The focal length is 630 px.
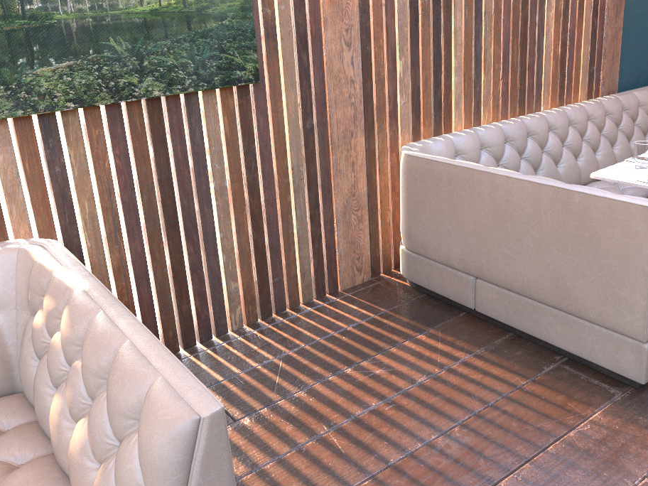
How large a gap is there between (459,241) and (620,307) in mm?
930

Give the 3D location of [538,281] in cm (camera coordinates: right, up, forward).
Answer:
(104, -19, 306)

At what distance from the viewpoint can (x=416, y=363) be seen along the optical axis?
3.13m

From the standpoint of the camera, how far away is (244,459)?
2.57m

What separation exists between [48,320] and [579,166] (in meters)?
3.83

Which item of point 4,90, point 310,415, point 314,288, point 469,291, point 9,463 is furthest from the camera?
point 314,288

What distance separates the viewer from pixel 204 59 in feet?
9.72

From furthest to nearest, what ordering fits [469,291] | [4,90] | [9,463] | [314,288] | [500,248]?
[314,288]
[469,291]
[500,248]
[4,90]
[9,463]

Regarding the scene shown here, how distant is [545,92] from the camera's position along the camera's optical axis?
465 cm

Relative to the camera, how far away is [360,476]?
2439mm

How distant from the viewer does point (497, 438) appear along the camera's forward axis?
2.58m

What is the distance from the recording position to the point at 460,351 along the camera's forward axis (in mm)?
3206

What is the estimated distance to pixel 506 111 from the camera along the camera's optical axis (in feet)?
14.6

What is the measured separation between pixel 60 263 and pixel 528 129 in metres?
3.24

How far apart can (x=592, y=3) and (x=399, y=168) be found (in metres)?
2.23

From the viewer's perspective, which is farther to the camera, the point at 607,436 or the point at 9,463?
the point at 607,436

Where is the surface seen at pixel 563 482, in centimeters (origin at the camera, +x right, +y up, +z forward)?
(87, -87, 234)

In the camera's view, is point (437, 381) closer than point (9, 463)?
No

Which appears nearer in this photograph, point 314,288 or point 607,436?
point 607,436

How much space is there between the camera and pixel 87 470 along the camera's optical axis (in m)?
1.86

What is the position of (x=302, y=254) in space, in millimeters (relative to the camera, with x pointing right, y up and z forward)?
(-127, -63, 3698)

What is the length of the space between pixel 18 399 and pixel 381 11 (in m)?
2.70

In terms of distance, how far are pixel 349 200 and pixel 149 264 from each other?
4.11ft
